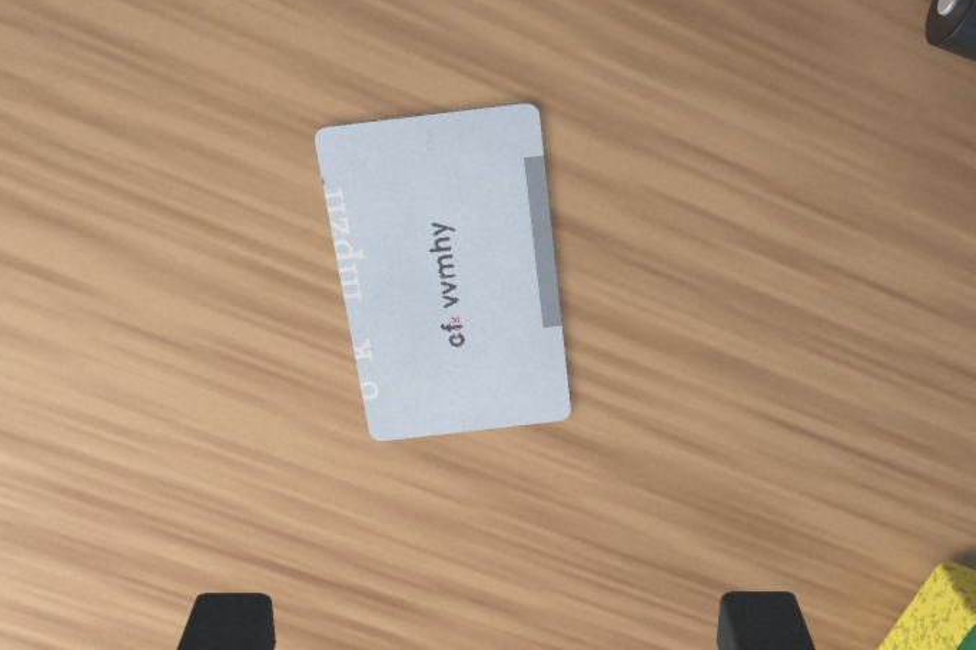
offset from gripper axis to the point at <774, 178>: right 68 mm, then up 19 mm
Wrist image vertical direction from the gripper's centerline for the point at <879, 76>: up
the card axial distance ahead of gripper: 140 mm
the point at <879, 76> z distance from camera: 267 mm
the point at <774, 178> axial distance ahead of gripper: 142 mm
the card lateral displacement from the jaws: left 12 mm
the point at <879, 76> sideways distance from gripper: right 91 mm
